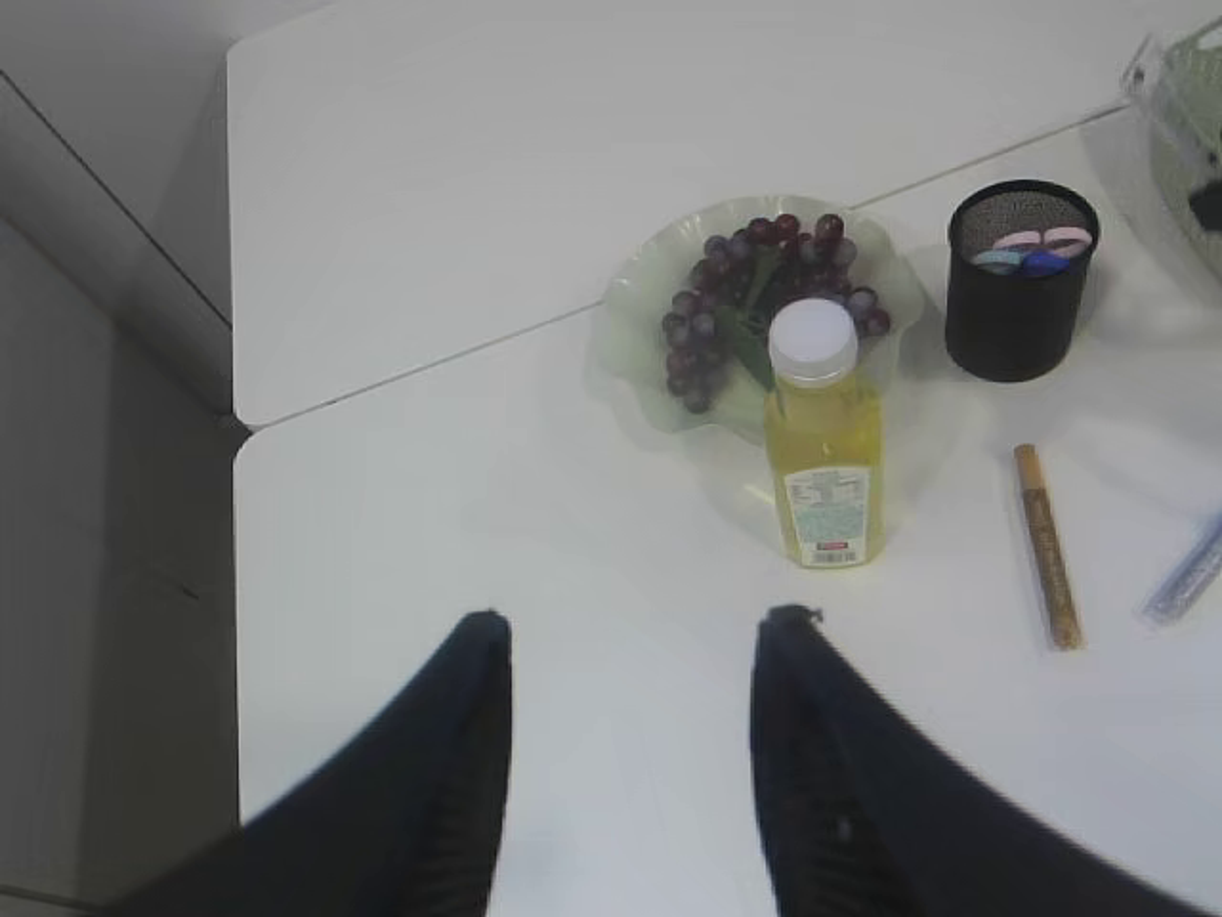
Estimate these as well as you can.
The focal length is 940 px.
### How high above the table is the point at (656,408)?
Its height is 0.046 m.

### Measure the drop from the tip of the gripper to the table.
The tips are 0.436 m up.

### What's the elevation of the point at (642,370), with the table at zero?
Its height is 0.032 m.

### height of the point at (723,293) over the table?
It's 0.045 m up.

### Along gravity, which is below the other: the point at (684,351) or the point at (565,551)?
The point at (565,551) is lower.

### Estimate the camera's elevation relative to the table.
The camera is at 0.551 m.

